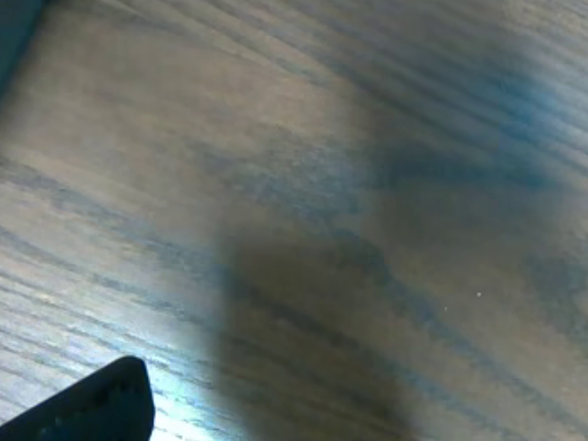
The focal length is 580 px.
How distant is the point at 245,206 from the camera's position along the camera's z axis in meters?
0.20

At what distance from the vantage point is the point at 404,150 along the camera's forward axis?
0.20m

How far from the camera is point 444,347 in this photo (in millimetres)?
188

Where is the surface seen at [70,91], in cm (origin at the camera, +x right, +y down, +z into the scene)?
(-7.1, -4.2, 20.0)

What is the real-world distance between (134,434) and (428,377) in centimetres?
10.8

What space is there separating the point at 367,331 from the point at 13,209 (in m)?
0.12

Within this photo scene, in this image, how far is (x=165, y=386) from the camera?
188 mm

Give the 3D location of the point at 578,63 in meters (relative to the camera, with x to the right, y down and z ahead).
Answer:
(0.107, -0.059, 0.201)

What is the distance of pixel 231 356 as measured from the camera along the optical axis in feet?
0.62

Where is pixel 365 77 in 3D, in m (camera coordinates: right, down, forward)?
(0.026, -0.050, 0.200)

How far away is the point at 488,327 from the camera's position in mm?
189

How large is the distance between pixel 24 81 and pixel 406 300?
143 mm

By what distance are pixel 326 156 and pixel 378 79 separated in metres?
0.03

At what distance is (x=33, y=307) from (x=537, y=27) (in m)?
0.20

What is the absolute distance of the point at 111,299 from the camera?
0.627ft

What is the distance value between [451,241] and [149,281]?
3.87 inches

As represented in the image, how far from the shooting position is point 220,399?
0.613 ft

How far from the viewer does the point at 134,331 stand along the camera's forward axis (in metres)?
0.19
